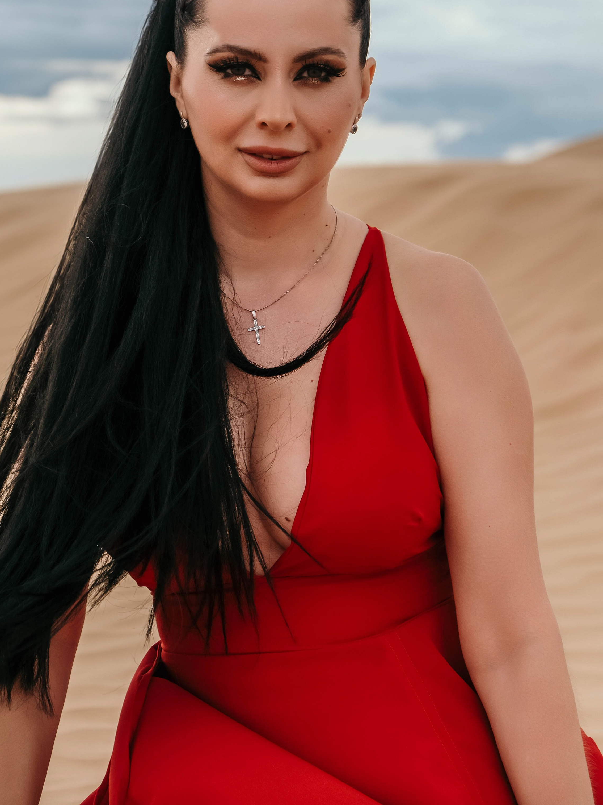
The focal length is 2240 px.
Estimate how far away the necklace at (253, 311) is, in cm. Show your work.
Opposite edges: (336, 209), (247, 332)
True span ≈ 12.6 cm
Apparent span = √((336 - 247)² + (332 - 209)²) = 152 px
Depth = focal length × true span / apparent span = 2240 × 12.6 / 152 = 185.7 cm
